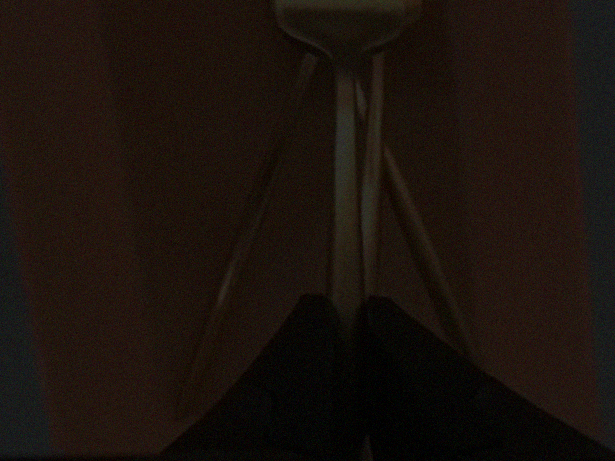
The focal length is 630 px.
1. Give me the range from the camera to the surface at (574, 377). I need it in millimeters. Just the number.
215
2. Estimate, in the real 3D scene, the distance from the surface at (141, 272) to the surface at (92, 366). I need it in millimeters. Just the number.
36
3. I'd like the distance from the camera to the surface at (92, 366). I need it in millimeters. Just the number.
208
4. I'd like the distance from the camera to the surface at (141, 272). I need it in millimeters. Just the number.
205
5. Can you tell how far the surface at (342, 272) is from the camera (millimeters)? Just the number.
105
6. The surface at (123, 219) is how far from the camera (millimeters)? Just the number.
202
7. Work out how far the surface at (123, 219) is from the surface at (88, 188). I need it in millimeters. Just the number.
15
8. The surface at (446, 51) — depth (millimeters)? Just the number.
198
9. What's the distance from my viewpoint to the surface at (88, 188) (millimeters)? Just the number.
200
